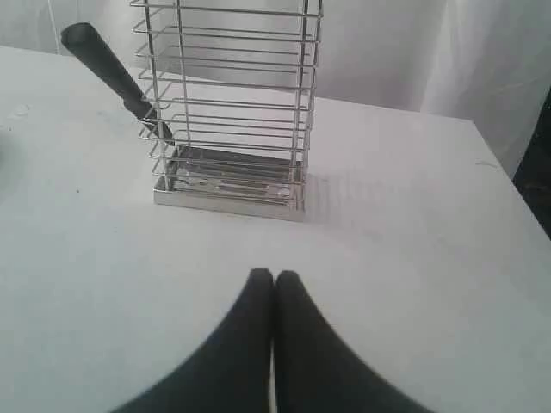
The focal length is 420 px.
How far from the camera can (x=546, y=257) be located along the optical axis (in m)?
0.430

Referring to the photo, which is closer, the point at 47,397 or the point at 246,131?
the point at 47,397

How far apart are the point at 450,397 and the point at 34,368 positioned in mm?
278

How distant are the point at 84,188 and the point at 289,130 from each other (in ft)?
0.937

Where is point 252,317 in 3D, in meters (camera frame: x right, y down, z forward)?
(-0.004, 0.026, 0.084)

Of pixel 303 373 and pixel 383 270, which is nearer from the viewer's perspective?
pixel 303 373

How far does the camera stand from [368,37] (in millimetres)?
755

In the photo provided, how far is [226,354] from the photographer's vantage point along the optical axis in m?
0.072

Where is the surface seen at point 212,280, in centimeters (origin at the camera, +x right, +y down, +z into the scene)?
(-5.3, 8.1, 36.4)

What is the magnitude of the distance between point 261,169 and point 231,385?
17.91 inches

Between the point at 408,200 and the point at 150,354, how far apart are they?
33.2 cm

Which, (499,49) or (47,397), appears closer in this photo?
(47,397)

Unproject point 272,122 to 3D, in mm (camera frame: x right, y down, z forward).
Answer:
(-3, -97, 653)

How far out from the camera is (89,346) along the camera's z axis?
0.300 m

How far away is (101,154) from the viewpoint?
1.728ft

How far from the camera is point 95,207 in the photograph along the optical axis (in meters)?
0.435

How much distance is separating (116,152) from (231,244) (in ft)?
0.738

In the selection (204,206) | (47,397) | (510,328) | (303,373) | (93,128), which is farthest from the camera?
(93,128)

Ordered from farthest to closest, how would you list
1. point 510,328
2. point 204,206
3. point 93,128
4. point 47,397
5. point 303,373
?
point 93,128 → point 204,206 → point 510,328 → point 47,397 → point 303,373

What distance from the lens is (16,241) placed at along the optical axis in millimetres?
384

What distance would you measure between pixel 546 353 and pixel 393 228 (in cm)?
16.9

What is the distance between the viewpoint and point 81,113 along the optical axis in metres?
0.622

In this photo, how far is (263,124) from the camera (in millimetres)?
645
